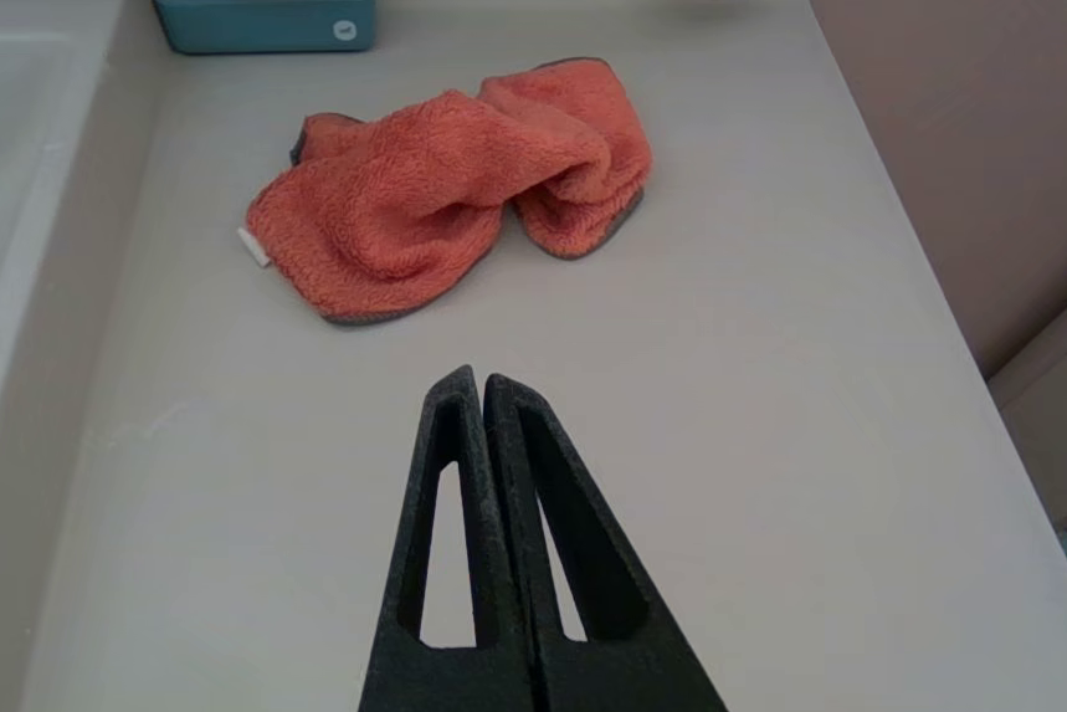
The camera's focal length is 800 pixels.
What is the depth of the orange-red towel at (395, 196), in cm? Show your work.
True span ≈ 11.2 cm
Opposite edges: (293, 285), (497, 109)
Span in the image = √((497 − 293)² + (285 − 109)²) = 269 px
Depth = focal length × true span ÷ span in the image = 800 × 11.2 ÷ 269 = 33.3 cm
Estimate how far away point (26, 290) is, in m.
0.29
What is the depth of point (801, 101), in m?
0.42
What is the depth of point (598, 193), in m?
0.35
